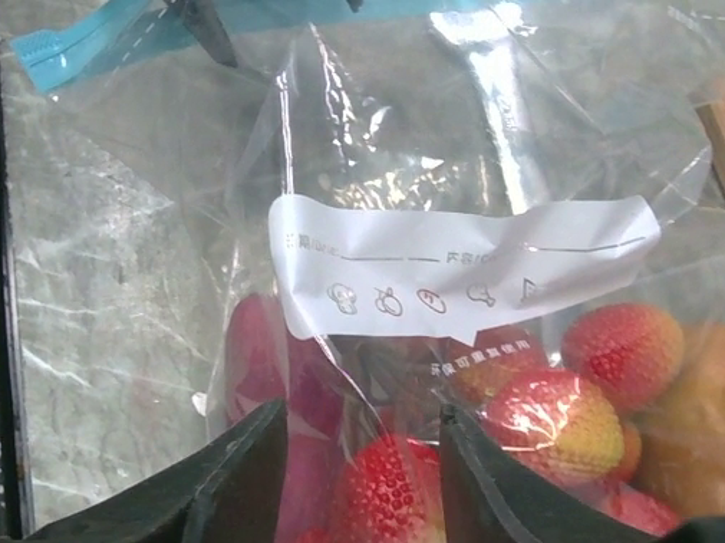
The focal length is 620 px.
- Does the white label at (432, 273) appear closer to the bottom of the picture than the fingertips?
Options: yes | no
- no
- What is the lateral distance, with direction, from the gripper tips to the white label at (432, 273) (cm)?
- 1.9 centimetres to the right
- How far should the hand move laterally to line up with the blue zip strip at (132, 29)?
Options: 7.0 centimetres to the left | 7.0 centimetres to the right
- 7.0 centimetres to the left
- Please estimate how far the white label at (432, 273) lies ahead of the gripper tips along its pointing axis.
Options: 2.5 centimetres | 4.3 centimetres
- 4.3 centimetres
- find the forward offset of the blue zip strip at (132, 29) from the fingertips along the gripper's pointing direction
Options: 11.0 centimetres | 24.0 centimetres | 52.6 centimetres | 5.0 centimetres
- 11.0 centimetres
